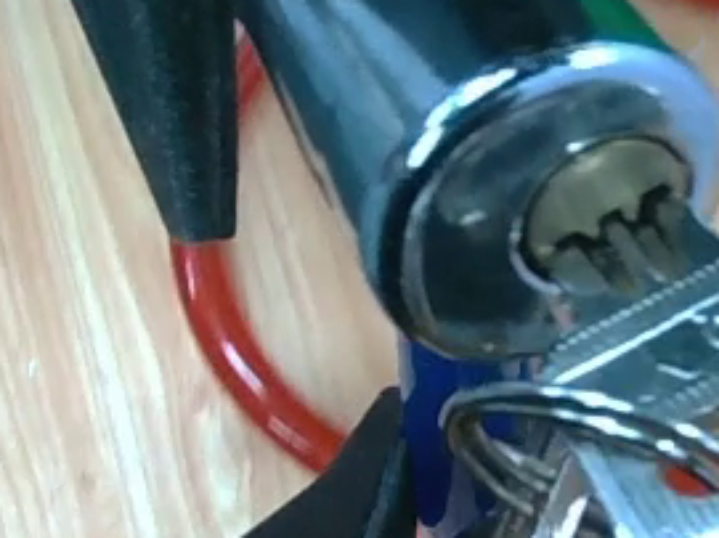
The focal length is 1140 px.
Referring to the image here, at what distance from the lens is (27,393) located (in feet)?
0.94

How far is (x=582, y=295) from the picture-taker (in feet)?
0.23

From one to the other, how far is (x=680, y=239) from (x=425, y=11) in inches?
0.85

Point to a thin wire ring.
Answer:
(608, 433)

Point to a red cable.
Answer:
[263,398]

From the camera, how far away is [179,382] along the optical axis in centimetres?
28.5

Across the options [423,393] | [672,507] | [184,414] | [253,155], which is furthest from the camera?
[253,155]

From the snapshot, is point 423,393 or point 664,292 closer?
point 664,292

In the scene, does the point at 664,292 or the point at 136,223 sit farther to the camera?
the point at 136,223

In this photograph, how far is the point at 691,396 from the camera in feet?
0.20

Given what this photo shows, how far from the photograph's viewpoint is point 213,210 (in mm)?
115

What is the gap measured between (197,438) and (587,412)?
225 millimetres

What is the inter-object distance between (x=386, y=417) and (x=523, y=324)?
0.06 metres

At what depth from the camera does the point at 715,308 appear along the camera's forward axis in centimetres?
6.2

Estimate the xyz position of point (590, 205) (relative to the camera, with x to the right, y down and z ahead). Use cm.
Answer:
(1.4, -0.4, 6.9)

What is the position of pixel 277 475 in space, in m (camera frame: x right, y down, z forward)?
(-0.019, 0.049, 0.276)

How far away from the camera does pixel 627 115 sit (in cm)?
6.7

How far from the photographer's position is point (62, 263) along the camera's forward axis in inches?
11.71
